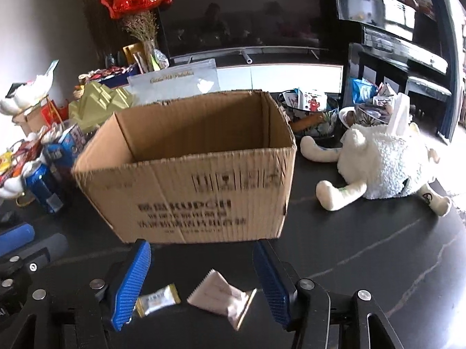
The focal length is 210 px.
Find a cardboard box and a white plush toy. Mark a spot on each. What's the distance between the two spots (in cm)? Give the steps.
Cardboard box: pixel (203, 168), depth ≈ 18.3 cm
White plush toy: pixel (382, 162), depth ≈ 22.7 cm
Difference across the image ≈ 26.8 cm
Depth difference = 22.7 - 18.3 = 4.4 cm
Total distance = sqrt(difference across the image^2 + depth difference^2) = sqrt(26.8^2 + 4.4^2) = 27.2 cm
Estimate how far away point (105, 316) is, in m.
0.060
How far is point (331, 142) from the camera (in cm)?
38.4
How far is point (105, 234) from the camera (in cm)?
32.6
